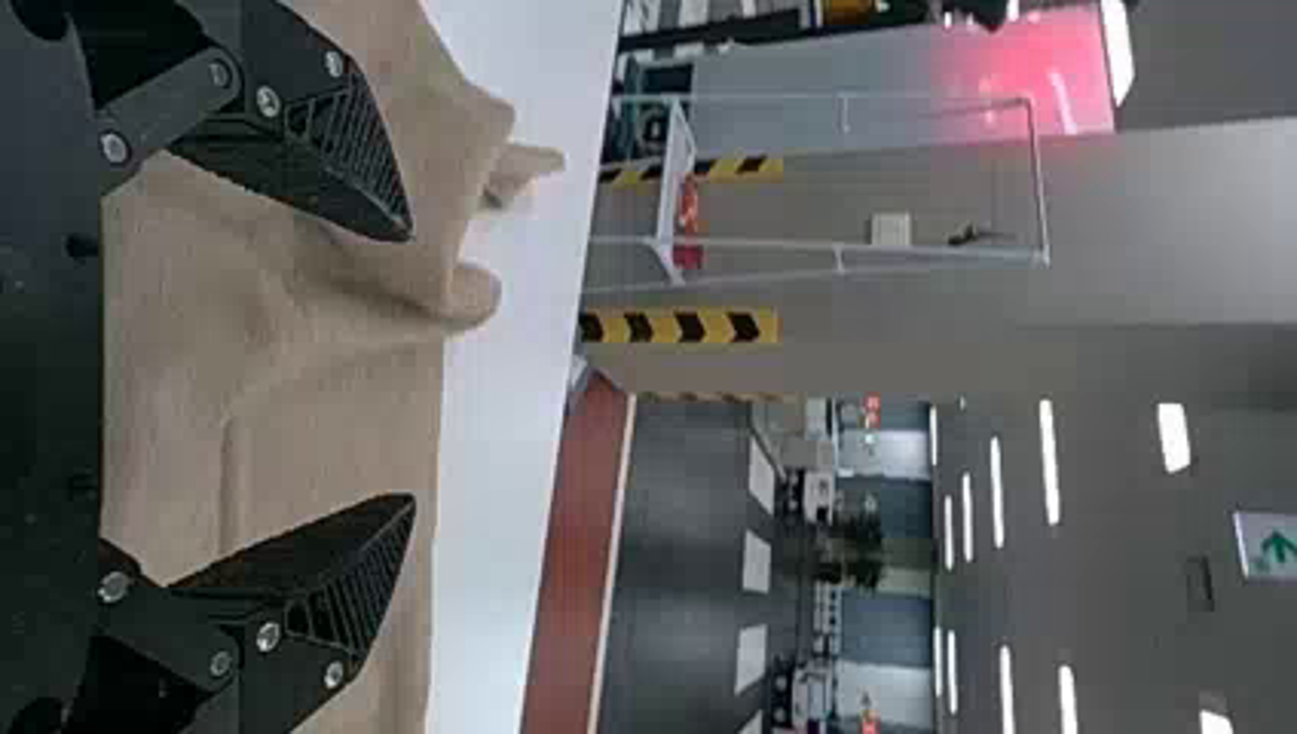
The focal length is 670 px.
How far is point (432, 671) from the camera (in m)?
0.46
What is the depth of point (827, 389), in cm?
271.7
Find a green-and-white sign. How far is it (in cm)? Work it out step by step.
Pixel: (1261, 527)
Opposite edges: (1266, 515), (1266, 579)
Apparent span = 579 - 515 = 64 px
True span ≈ 22.9 cm
Depth = focal length * true span / apparent span = 670 * 22.9 / 64 = 239.7 cm
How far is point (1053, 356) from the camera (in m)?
2.17
